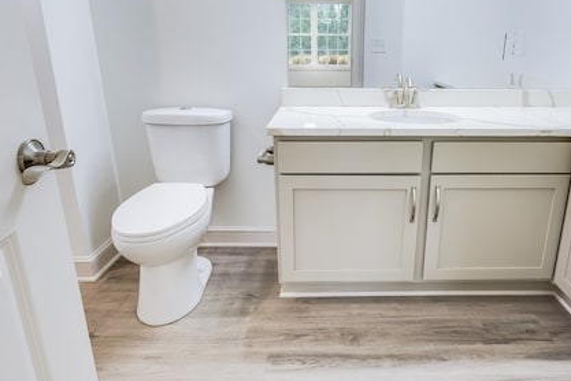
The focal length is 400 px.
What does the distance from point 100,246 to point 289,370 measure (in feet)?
4.08

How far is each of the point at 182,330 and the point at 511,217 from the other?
1467mm

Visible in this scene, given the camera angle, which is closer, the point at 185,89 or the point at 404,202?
the point at 404,202

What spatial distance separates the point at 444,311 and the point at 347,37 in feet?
4.47

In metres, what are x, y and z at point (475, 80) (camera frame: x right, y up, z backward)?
(0.97, 0.56, -1.92)

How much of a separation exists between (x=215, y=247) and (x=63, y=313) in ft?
5.53

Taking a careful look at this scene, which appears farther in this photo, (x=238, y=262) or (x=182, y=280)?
(x=238, y=262)

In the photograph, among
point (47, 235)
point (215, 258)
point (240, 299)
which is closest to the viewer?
point (47, 235)

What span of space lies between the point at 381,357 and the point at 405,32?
1485mm

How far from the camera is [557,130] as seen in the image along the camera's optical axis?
1449 mm

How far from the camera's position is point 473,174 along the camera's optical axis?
1582 mm

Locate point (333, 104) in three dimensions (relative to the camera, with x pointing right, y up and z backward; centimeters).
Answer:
(25, 43, -199)

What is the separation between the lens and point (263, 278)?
2.11 m

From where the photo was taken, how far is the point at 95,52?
2.07 meters

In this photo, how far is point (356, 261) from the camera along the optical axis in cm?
179

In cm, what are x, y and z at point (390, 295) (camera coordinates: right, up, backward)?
(51, -49, -189)

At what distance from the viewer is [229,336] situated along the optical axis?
5.68ft

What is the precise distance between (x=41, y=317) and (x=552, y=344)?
1.72 m

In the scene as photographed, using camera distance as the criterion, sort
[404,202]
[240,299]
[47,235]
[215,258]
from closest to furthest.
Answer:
1. [47,235]
2. [404,202]
3. [240,299]
4. [215,258]

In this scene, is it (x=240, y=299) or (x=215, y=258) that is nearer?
(x=240, y=299)

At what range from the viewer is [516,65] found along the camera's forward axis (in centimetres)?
188

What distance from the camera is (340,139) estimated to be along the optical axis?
1.59m

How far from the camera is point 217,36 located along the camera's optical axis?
6.65ft
